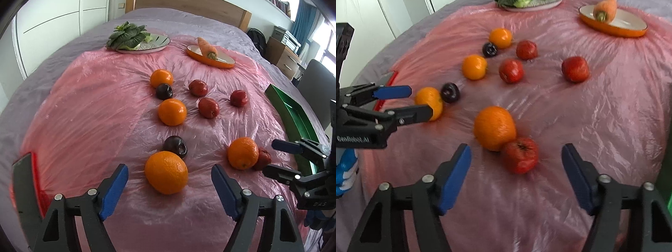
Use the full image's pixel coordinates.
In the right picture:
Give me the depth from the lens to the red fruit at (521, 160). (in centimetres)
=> Approximately 12.5 cm.
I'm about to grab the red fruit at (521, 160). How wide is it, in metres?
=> Approximately 0.031 m.
